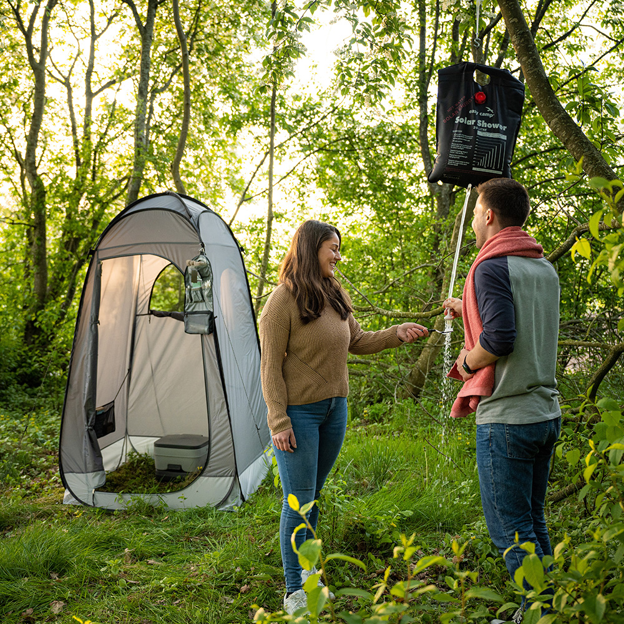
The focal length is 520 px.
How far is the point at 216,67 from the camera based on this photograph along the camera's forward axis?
827cm

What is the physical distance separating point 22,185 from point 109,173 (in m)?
1.26

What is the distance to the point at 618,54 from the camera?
5.83m

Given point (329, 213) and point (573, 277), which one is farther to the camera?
point (329, 213)

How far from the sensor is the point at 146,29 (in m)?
6.78

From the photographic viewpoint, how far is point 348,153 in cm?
734

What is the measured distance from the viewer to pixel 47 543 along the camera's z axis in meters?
2.77

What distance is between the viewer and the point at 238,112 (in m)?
7.85

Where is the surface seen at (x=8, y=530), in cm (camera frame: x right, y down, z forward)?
(-190, 136, 325)

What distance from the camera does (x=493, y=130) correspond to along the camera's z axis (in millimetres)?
2209

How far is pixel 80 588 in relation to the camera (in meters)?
2.50

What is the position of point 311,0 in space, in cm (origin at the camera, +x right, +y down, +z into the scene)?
(0, -162, 270)

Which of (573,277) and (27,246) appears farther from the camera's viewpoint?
(27,246)

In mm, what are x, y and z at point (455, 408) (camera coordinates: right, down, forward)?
(515, 345, 1857)

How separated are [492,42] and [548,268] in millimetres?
5331

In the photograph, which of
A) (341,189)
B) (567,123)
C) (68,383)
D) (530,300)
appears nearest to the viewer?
(530,300)

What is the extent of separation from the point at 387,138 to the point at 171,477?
5304mm

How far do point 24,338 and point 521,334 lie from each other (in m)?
7.75

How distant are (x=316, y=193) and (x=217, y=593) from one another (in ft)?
23.1

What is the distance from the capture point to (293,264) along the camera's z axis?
86.7 inches

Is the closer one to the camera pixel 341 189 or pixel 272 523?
pixel 272 523

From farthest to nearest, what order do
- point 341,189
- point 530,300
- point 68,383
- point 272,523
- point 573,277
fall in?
point 341,189 > point 573,277 > point 68,383 > point 272,523 > point 530,300

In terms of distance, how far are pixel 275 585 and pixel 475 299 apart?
169cm
